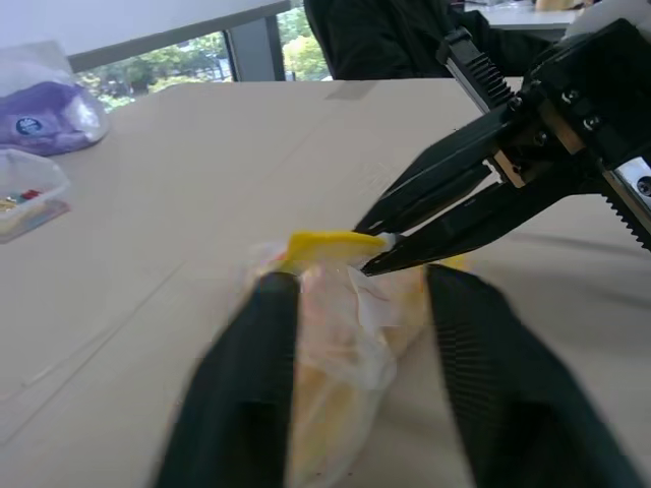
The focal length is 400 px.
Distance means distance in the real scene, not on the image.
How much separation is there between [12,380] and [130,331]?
61 millimetres

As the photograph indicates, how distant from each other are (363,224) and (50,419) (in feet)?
0.576

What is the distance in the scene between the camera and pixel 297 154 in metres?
0.401

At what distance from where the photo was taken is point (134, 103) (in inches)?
26.34

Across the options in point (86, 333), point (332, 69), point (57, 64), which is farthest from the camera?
point (332, 69)

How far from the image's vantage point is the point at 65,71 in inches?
19.13

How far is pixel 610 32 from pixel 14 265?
1.235 ft

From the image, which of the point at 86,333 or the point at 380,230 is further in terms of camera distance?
the point at 86,333

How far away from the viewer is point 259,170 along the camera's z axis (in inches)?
14.93

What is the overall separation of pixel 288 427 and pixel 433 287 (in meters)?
0.046

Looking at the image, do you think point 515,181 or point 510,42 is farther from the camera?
point 510,42

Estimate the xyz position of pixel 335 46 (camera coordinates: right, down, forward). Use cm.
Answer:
(1.3, -40.9, 80.7)

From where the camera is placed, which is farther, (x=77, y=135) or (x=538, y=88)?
(x=77, y=135)

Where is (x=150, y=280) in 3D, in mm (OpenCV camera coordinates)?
(-117, 22, 259)

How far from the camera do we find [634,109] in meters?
0.118

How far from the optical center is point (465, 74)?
15.7cm

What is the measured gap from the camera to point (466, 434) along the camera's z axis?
0.259 feet

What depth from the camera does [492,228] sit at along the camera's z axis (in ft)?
0.453

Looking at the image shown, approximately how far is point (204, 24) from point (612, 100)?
1.029 meters

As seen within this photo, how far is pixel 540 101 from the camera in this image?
0.128m

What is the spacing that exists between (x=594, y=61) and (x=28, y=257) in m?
0.369

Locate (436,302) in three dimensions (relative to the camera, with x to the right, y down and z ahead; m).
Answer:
(0.025, 0.013, 0.093)

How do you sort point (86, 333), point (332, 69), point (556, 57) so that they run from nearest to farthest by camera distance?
point (556, 57)
point (86, 333)
point (332, 69)
